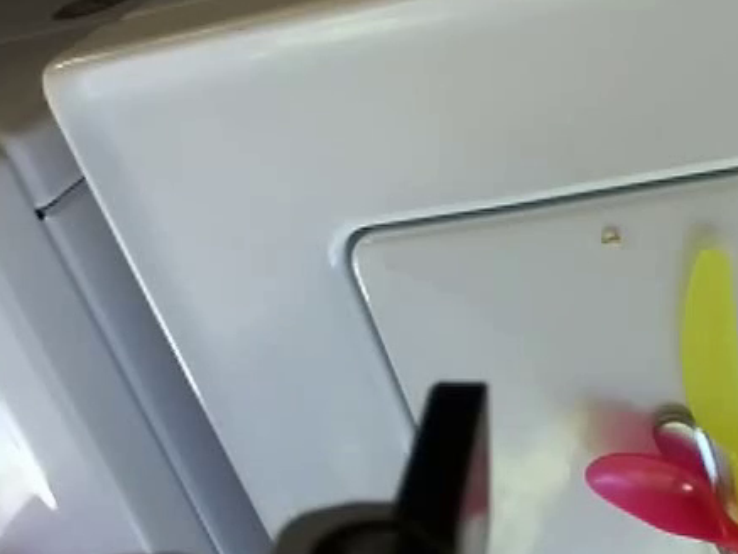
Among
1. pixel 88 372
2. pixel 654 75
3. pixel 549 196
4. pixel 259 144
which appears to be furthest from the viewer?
pixel 88 372

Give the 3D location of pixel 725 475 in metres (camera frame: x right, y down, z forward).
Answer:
(0.130, 0.073, 0.439)

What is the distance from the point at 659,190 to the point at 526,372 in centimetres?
9.3

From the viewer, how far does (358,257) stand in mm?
462

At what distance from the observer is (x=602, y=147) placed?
40.1 cm

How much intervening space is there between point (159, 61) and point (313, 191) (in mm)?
68

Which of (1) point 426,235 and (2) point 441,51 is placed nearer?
(2) point 441,51

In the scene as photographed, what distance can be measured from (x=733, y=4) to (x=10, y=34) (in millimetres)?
512

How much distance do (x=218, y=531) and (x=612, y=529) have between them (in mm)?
219

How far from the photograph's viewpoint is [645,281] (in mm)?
420

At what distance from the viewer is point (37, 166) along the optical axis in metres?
0.548

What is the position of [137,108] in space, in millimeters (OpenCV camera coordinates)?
(-79, -59, 460)

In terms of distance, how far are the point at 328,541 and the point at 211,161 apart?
354 millimetres

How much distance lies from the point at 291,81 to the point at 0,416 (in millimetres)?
232

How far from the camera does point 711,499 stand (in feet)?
1.440

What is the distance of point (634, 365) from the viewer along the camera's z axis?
438 millimetres

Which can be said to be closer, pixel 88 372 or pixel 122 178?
pixel 122 178

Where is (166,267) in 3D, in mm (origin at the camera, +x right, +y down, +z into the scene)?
(-75, -3, 495)

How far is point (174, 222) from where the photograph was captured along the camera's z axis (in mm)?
481

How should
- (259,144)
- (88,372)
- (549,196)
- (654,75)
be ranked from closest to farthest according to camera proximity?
1. (654,75)
2. (549,196)
3. (259,144)
4. (88,372)

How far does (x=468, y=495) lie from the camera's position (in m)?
0.131

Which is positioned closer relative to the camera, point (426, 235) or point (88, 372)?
point (426, 235)

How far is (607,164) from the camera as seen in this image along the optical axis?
404mm
